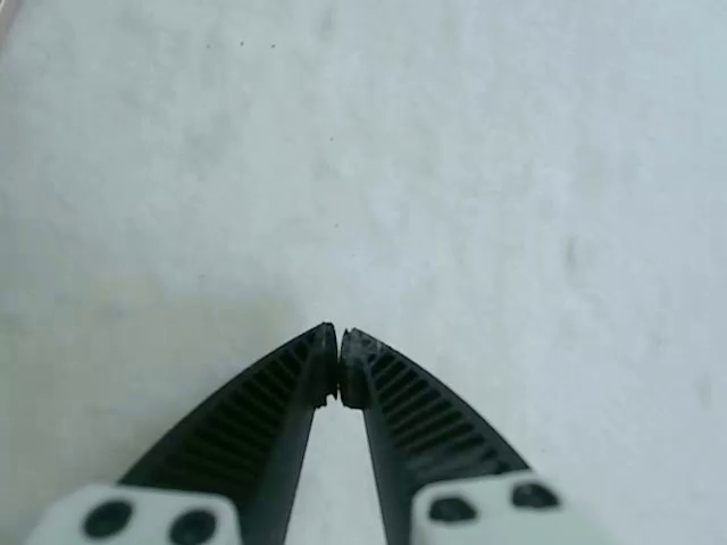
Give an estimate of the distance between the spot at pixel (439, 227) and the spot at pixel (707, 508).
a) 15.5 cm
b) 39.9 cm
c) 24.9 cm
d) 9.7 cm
a
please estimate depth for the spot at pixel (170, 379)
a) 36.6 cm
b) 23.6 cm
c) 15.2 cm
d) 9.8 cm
c
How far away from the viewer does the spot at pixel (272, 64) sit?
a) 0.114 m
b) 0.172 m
b
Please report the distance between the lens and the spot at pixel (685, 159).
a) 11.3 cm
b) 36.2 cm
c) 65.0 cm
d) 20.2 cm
d
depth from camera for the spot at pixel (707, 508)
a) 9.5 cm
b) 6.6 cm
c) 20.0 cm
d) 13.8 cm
c
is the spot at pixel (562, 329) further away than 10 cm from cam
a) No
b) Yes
b
